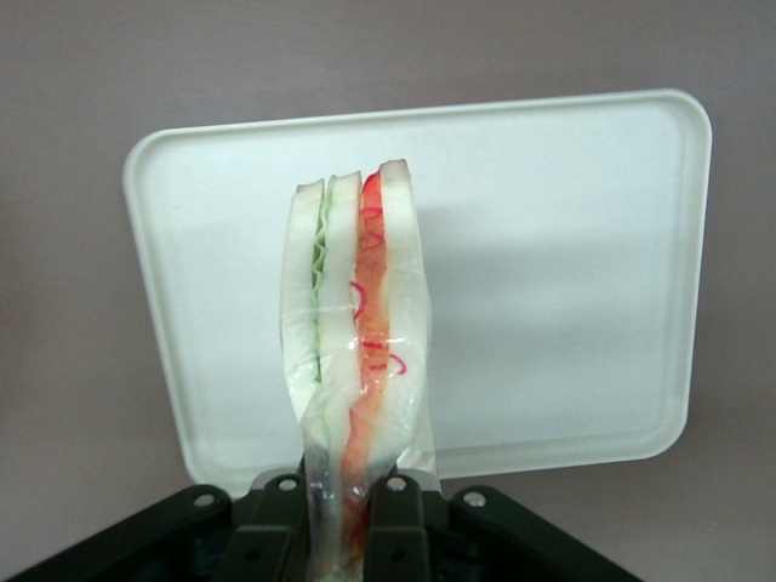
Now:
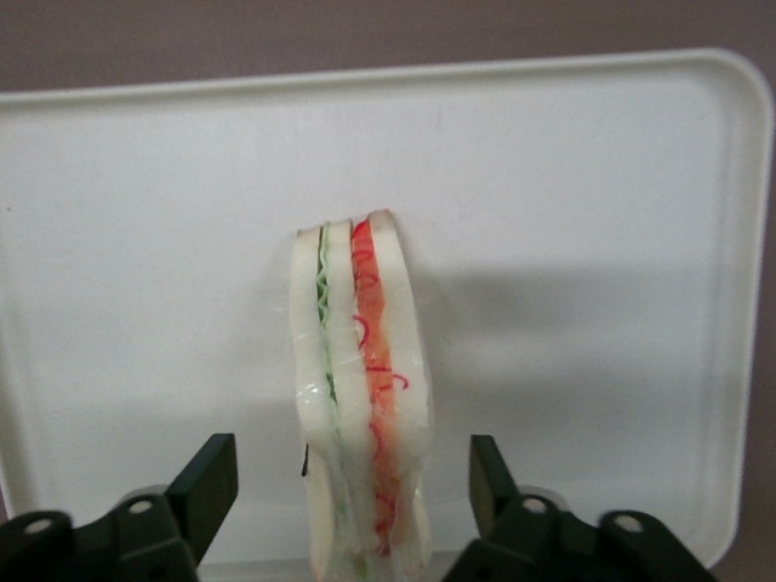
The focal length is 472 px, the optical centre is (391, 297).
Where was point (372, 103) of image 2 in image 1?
[438, 128]
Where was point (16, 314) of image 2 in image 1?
[181, 283]
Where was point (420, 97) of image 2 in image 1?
[471, 123]
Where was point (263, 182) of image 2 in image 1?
hidden
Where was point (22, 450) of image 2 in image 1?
[184, 381]
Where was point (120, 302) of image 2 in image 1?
[256, 272]
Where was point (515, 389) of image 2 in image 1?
[535, 328]
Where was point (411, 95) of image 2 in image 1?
[465, 122]
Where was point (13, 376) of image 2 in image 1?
[179, 327]
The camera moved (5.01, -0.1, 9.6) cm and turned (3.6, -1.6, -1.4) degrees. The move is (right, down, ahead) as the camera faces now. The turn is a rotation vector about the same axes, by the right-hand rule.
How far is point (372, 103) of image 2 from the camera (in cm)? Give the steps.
Match in image 1: (438, 128)
Lens distortion: small
Without the rotation = (438, 128) rotated by (-3.6, 1.6, 1.4) degrees = (454, 162)
Disparity in x = 454 - 372 = 82 px
Pixels from centre = 454 - 391 = 63 px
Depth = (focal length * move right - pixels from centre * move ahead) / disparity = (472 * 5.01 - 63 * 9.6) / 82 = (2364.72 - 604.8) / 82 = 1759.92 / 82 = 21.5 cm
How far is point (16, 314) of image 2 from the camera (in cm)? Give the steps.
Match in image 1: (181, 283)
Lens distortion: small
Without the rotation = (181, 283) rotated by (-3.6, 1.6, 1.4) degrees = (197, 308)
Disparity in x = 197 - 16 = 181 px
Pixels from centre = 197 - 391 = -194 px
Depth = (focal length * move right - pixels from centre * move ahead) / disparity = (472 * 5.01 - (-194) * 9.6) / 181 = (2364.72 - (-1862.4)) / 181 = 4227.12 / 181 = 23.4 cm
